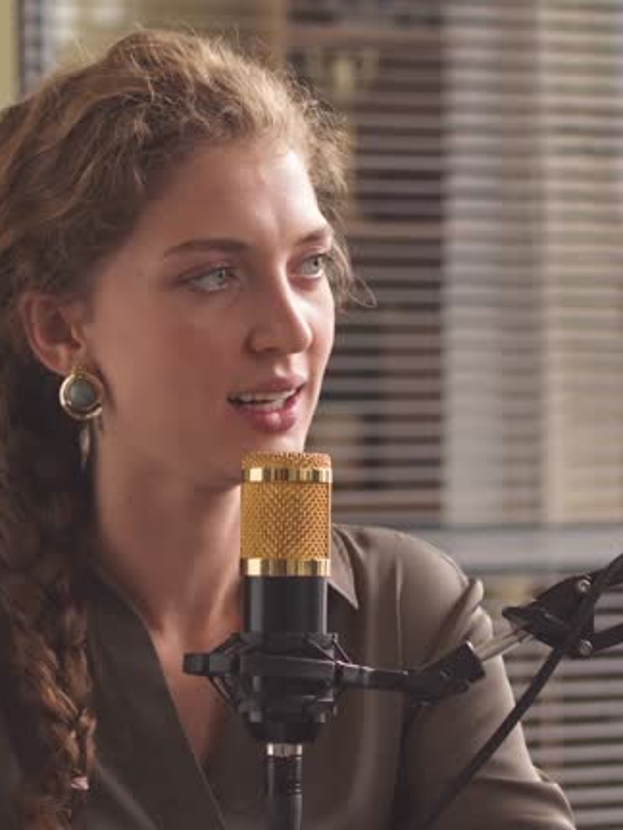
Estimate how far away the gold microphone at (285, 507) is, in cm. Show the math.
Opposite edges: (285, 452), (285, 576)
Real size across the line of sight: about 6.3 cm
Apparent size = 576 - 452 = 124 px
Focal length: about 5320 px
Distance = focal length * real size / apparent size = 5320 * 6.3 / 124 = 270.3 cm
